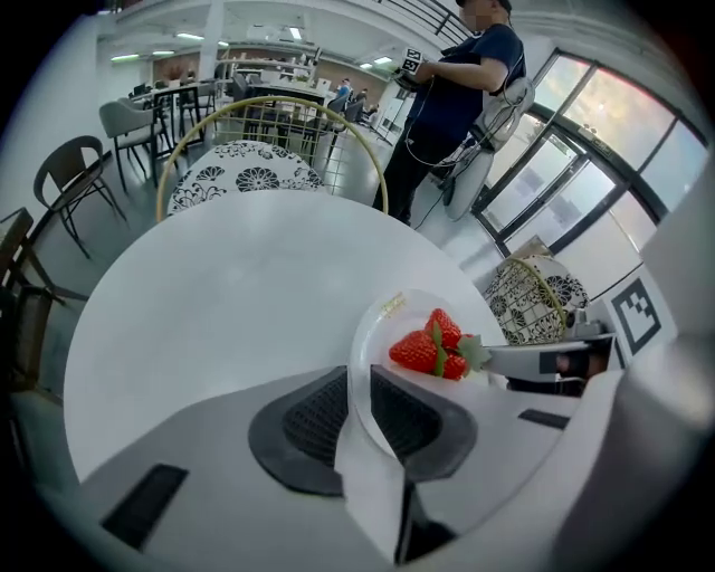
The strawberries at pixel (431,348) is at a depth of 0.126 m.
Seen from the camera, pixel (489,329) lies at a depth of 0.209 m.
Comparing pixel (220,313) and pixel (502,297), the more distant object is pixel (502,297).
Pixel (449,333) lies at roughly 0.136 m from the camera.
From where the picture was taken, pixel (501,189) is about 2.496 m away.
